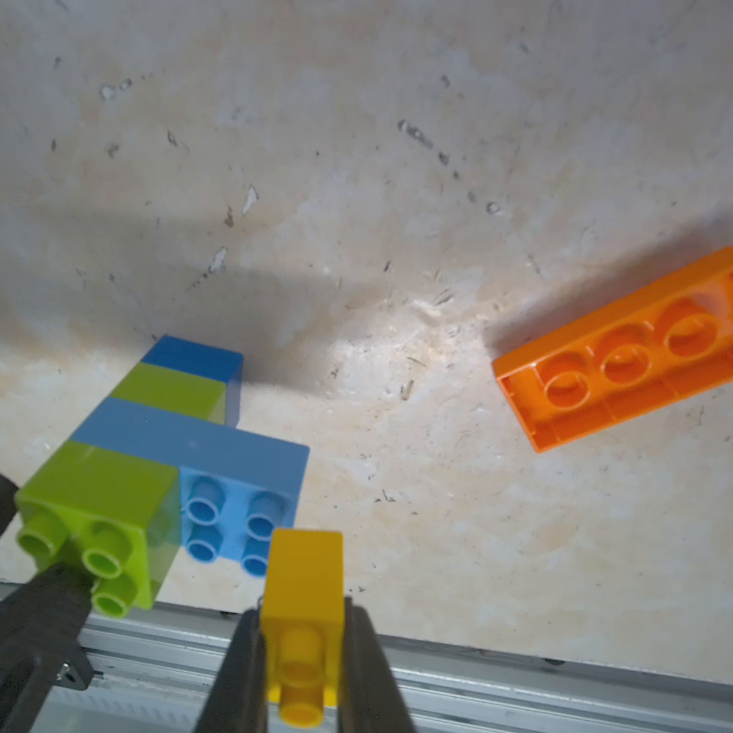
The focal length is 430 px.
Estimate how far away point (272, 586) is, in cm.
7.8
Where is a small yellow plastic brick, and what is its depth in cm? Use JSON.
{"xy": [303, 583], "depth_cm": 7.9}
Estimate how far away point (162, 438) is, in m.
0.116
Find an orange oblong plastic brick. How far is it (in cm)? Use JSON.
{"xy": [633, 355], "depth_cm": 12.8}
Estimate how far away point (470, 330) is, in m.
0.141
